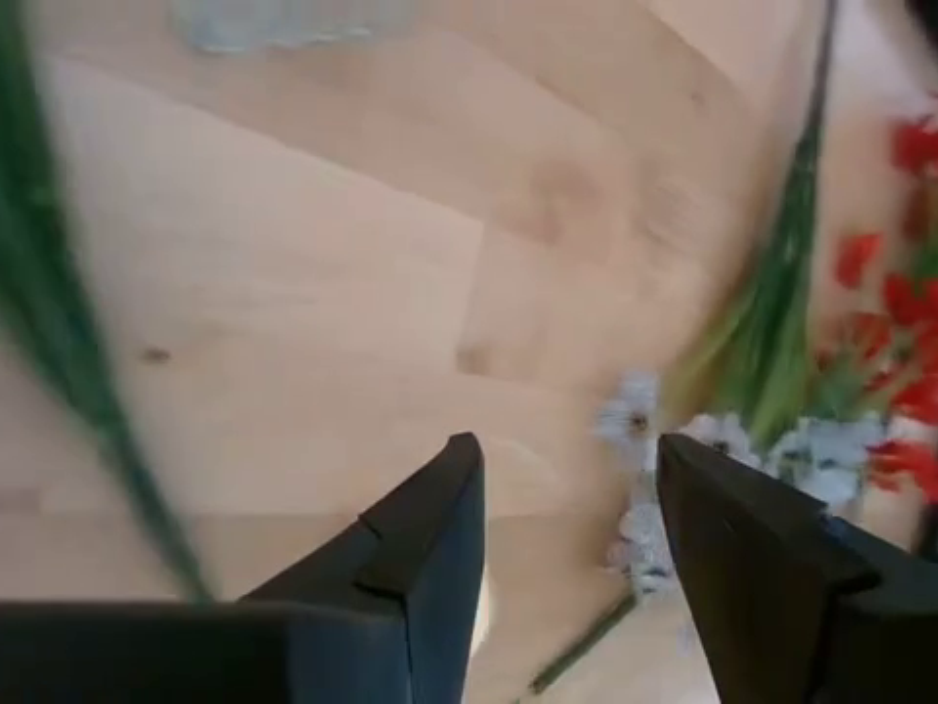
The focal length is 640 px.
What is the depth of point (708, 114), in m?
0.260
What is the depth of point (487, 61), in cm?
18.8
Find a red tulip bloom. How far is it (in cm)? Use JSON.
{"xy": [858, 247], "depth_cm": 36.5}
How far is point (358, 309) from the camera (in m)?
0.177
